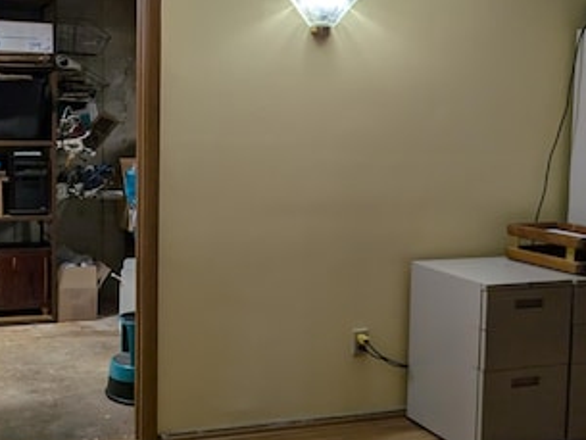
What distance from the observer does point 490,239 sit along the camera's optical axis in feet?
12.7

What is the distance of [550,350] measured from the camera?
3.39 m

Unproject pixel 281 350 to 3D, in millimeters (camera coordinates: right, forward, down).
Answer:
(-53, 3525, 546)

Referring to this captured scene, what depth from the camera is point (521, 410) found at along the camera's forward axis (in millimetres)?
3367

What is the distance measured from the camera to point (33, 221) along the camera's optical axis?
218 inches

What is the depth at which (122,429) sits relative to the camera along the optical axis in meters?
3.54

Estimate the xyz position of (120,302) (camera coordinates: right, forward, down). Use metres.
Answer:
(-1.13, 5.38, 0.54)

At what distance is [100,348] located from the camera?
4.82 meters

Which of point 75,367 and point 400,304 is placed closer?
point 400,304

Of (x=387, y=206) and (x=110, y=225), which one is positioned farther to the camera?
(x=110, y=225)

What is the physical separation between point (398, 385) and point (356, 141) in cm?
109

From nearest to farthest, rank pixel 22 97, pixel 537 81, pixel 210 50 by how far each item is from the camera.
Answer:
pixel 210 50, pixel 537 81, pixel 22 97

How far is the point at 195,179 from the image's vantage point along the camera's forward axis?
3278 mm

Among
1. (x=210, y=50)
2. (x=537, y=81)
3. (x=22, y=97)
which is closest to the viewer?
(x=210, y=50)

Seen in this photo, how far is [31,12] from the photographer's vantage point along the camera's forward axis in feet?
17.9

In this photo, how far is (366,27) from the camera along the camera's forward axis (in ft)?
11.5

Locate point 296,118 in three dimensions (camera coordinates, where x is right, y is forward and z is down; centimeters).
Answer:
(1, 344, -42)

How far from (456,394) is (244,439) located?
86 centimetres

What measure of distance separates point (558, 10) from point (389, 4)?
2.77 ft

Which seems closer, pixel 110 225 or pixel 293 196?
pixel 293 196

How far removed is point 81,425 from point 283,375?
0.90m

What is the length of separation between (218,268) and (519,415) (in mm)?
1292

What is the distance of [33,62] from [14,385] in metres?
2.17
